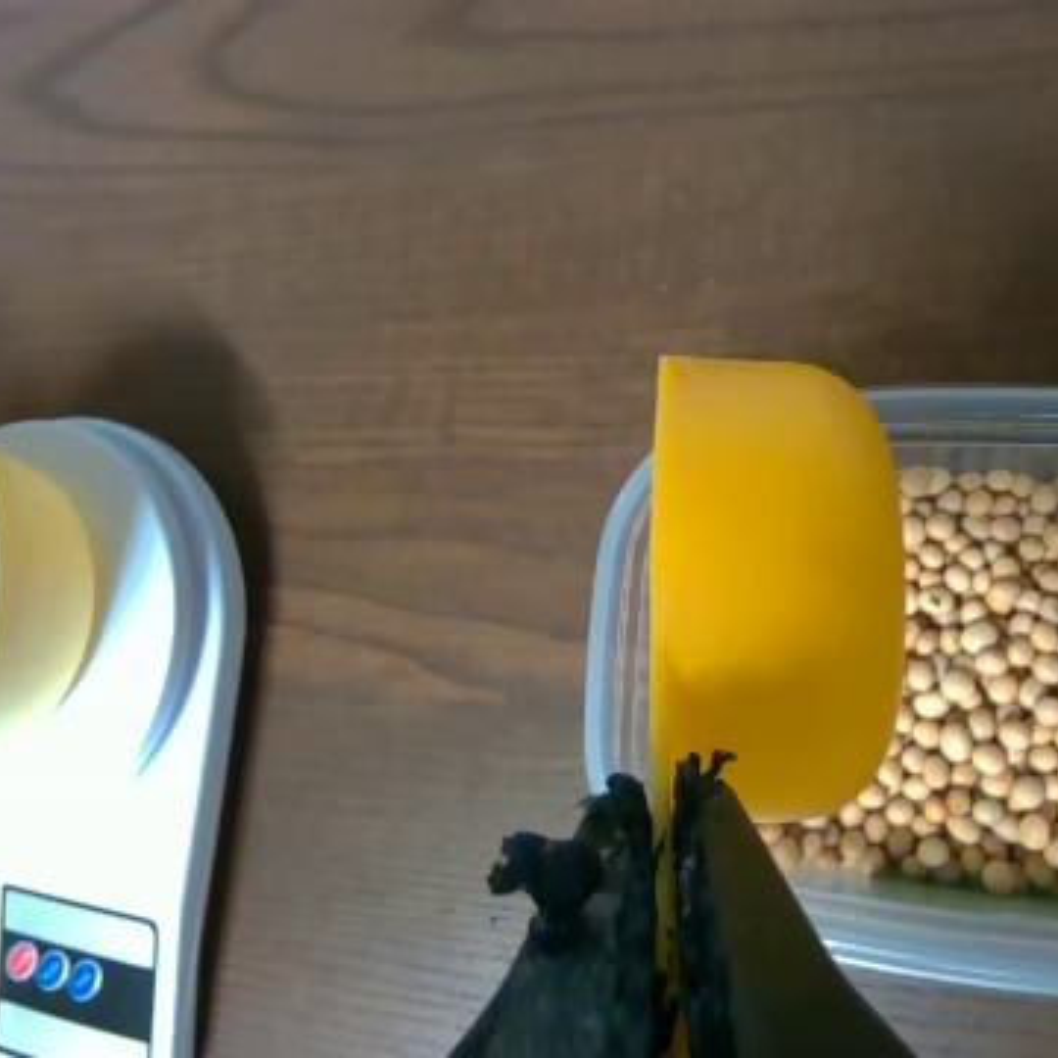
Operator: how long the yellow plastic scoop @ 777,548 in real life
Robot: Physically, the yellow plastic scoop @ 777,548 is about 5.8 centimetres in length.
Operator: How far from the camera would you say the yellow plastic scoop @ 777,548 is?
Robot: The yellow plastic scoop @ 777,548 appears at a camera distance of 11.1 centimetres.
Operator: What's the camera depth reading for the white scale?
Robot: The depth of the white scale is 31.6 centimetres.
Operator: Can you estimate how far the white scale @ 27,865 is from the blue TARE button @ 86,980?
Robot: The estimated distance from the white scale @ 27,865 to the blue TARE button @ 86,980 is 4.3 centimetres.
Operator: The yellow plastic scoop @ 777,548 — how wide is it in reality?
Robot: The yellow plastic scoop @ 777,548 is roughly 3.1 centimetres across.
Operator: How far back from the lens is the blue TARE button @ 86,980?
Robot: The blue TARE button @ 86,980 appears at a camera distance of 30.6 centimetres.
